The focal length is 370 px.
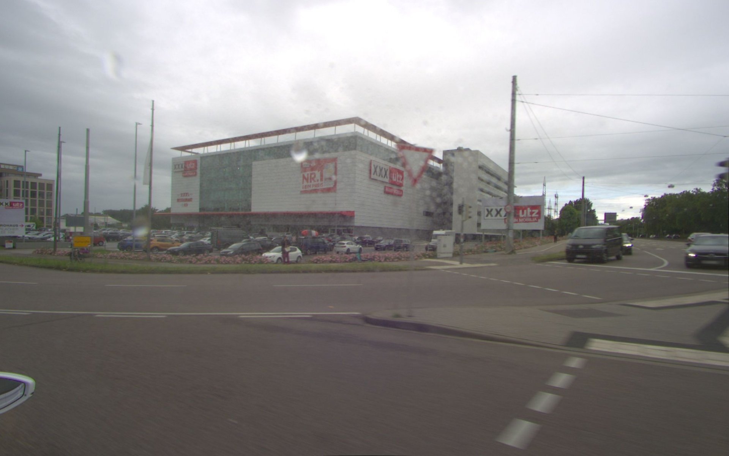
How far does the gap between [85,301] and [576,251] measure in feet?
69.6

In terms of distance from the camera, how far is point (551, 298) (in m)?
9.60

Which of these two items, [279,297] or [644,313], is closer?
[644,313]

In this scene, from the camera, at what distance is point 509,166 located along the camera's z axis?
25.8 metres

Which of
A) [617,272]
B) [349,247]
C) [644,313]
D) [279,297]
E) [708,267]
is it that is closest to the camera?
[644,313]

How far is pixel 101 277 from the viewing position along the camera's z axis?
15752mm

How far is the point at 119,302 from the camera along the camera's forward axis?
9.11m

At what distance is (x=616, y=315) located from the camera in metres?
7.28

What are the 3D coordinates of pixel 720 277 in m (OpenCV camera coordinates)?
(12.77, 1.48, 13.37)

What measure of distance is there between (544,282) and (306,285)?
8.09m

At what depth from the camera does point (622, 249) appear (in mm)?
21707

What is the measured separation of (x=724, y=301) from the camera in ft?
28.8

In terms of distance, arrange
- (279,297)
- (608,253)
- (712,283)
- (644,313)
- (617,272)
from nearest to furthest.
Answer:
(644,313) → (279,297) → (712,283) → (617,272) → (608,253)

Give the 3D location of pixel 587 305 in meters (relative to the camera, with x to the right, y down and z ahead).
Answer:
(5.17, 1.58, 8.66)

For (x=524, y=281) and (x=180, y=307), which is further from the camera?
(x=524, y=281)

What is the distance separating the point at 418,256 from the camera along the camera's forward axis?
2427 cm

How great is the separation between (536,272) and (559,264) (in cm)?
546

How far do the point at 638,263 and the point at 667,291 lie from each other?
37.5 feet

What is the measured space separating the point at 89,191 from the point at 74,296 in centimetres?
2477

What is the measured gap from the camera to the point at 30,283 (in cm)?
1322

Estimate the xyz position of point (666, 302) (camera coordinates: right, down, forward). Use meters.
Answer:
(7.19, 1.54, 8.88)

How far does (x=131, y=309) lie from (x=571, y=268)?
59.0 feet

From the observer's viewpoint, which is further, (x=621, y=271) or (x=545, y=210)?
(x=545, y=210)
